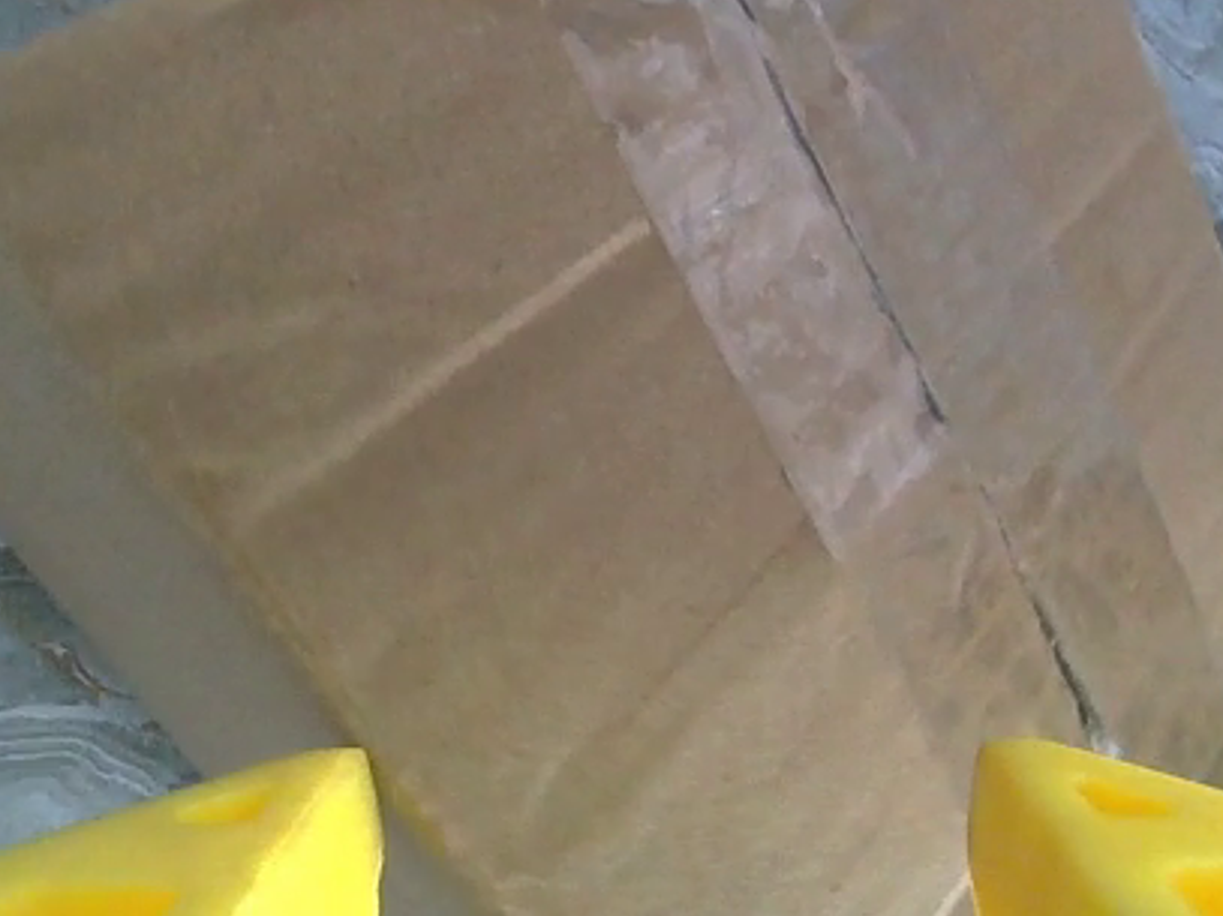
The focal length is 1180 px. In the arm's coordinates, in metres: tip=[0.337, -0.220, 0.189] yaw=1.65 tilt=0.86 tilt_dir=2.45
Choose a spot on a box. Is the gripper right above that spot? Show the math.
Box: pixel (599, 334)
Going straight down, the gripper lands at: (616, 792)
Gap right in the picture ≈ -0.002 m
Gap up in the picture ≈ 0.038 m
Picture right, in the arm's axes = (cos(yaw), sin(yaw)) = (cos(1.65), sin(1.65)) = (-0.079, 0.997)
Picture up, in the arm's axes = (-sin(yaw), cos(yaw)) = (-0.997, -0.079)
Move = gap right · picture right + gap up · picture up = -0.002 · (-0.079, 0.997) + 0.038 · (-0.997, -0.079) = (-0.038, -0.005) m
Goal = tip + move = (0.337, -0.220) + (-0.038, -0.005) = (0.299, -0.225) m
Length of the move = √((-0.038)² + (-0.005)²) = 0.038 m
Lined up (within 0.02 m)? 0.038 ≥ 0.02, so no
